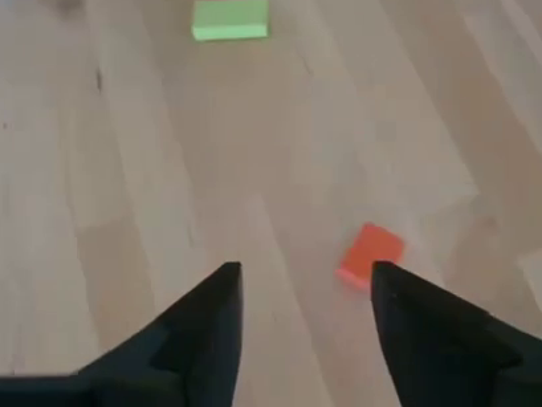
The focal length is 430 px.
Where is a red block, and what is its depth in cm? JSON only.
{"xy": [379, 245], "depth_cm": 28.0}
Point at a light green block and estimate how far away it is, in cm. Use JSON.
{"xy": [232, 19], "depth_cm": 34.1}
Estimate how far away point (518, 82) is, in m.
0.304
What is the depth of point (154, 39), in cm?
36.3
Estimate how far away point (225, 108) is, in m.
0.334
